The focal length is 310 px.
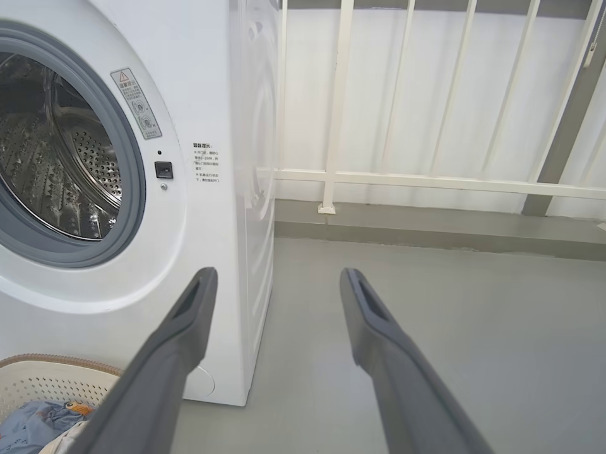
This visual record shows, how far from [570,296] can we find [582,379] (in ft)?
1.177

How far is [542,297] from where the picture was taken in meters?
0.975

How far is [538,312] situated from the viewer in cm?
90.8

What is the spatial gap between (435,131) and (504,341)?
0.750 meters

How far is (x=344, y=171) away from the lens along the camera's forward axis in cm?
128.2

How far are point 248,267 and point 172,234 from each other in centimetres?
12.3

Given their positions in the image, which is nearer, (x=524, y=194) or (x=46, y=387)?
(x=46, y=387)

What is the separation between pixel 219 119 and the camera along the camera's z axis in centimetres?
32.4

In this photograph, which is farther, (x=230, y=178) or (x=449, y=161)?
(x=449, y=161)

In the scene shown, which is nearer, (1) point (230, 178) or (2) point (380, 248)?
(1) point (230, 178)

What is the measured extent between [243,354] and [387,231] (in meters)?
0.868

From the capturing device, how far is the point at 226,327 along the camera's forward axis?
0.458 metres

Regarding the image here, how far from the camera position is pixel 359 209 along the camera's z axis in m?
1.379

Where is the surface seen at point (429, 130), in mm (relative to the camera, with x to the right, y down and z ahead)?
(462, -356, 1207)

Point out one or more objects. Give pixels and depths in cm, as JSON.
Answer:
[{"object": "white railing", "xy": [433, 182], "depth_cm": 120.2}]

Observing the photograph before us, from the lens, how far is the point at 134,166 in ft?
1.201

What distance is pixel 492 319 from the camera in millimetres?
873

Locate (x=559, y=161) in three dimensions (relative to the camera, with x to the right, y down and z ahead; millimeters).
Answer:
(964, -249, 1257)
